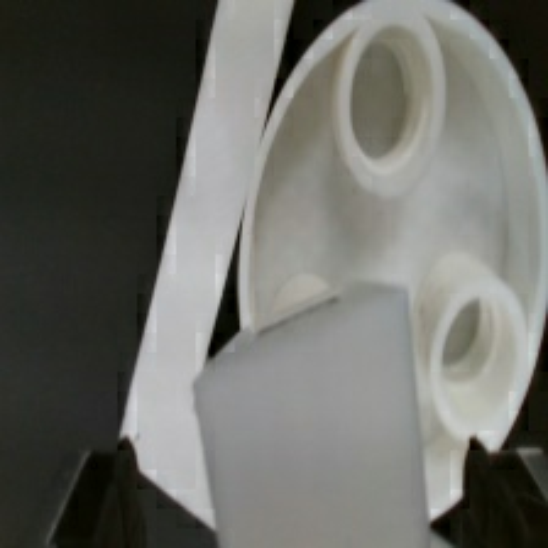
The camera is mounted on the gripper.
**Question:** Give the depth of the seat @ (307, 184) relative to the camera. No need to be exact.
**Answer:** 144 mm

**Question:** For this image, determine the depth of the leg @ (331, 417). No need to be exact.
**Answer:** 64 mm

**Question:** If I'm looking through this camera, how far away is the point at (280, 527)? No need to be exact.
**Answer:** 67 mm

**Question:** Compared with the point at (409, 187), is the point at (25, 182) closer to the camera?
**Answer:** Nope

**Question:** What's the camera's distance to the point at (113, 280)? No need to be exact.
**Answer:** 156 mm

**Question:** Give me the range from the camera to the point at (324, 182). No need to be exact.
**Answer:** 144 mm

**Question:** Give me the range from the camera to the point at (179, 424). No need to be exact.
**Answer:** 135 mm

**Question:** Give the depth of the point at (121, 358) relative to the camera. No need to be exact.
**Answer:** 161 mm

